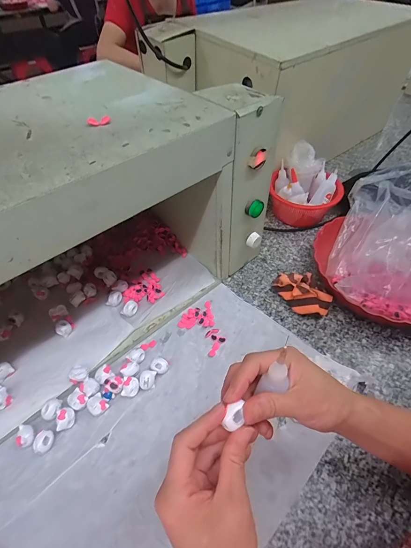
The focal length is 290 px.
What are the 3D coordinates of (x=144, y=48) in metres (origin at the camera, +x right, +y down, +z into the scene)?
(-0.117, -0.433, 0.564)

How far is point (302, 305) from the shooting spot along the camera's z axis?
48.4cm

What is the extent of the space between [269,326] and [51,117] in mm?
408

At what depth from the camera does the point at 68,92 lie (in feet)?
1.231

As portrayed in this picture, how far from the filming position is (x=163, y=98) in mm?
349

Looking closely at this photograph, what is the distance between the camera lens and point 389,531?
0.314m

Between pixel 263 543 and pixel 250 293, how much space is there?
330mm

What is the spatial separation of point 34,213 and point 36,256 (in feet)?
0.137

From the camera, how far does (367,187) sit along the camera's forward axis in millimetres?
579

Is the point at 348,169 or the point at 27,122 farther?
the point at 348,169

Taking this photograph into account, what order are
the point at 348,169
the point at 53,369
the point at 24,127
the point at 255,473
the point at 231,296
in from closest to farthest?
the point at 24,127 → the point at 255,473 → the point at 53,369 → the point at 231,296 → the point at 348,169

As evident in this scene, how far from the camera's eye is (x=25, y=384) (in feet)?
1.333

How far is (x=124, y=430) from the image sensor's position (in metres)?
0.381

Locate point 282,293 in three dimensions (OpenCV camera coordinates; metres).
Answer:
(0.133, 0.033, 0.506)

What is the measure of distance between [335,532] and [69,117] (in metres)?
0.535

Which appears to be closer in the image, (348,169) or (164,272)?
(164,272)

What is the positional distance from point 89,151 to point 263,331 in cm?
35.2

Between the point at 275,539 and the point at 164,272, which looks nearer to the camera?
the point at 275,539

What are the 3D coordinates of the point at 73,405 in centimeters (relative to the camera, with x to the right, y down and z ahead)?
(-17.5, 17.4, 38.9)

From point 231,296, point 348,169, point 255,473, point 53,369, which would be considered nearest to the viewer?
point 255,473

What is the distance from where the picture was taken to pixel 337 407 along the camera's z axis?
25.0 centimetres

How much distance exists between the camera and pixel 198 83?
617mm

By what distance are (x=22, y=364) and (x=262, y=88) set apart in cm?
59.4
